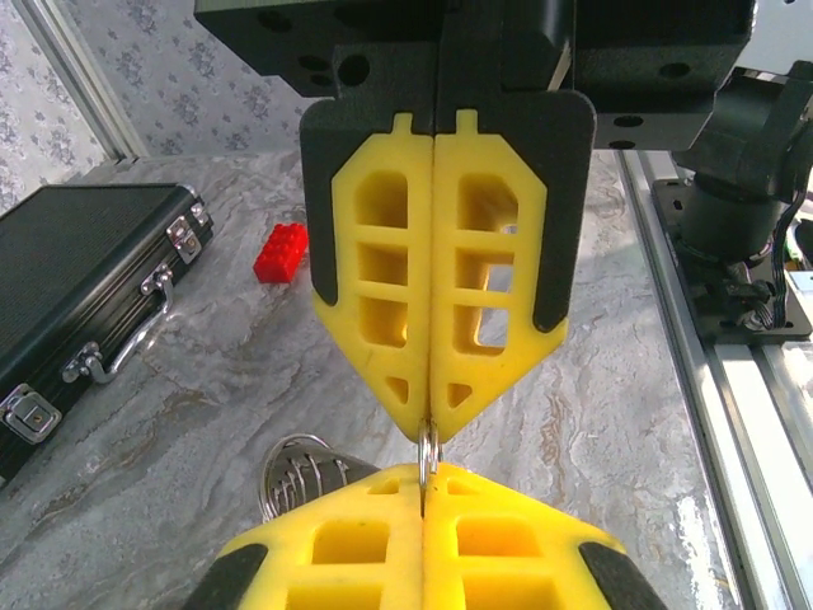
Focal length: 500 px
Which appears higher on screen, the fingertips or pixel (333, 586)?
The fingertips
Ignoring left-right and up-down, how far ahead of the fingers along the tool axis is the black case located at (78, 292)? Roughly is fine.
Approximately 0.28 m
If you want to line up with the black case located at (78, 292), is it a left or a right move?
Left
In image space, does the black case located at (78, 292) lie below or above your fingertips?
Above
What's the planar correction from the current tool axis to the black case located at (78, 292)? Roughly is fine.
Left by 0.26 m and down by 0.08 m
